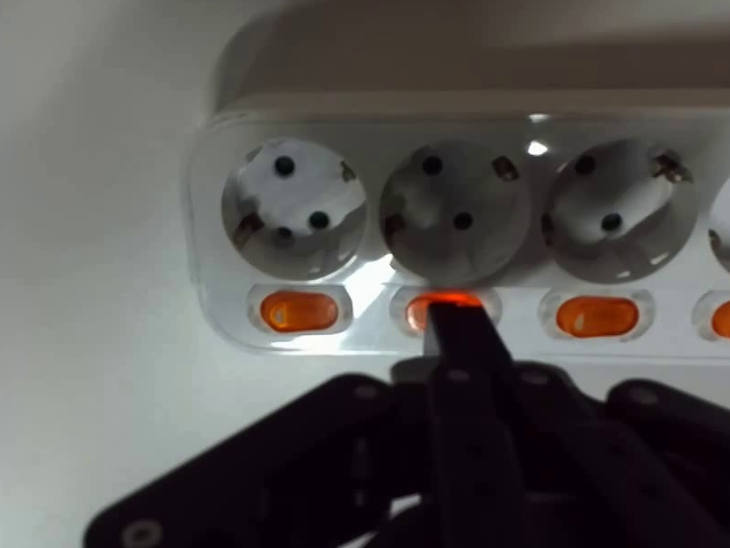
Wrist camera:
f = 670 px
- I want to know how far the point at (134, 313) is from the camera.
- 0.232 m
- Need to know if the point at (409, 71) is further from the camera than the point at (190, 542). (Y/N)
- Y
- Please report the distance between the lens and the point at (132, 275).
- 0.226 m
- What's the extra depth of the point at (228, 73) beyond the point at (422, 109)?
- 0.032 m
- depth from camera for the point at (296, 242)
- 0.195 m
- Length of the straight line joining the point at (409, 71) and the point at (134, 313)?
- 0.125 m
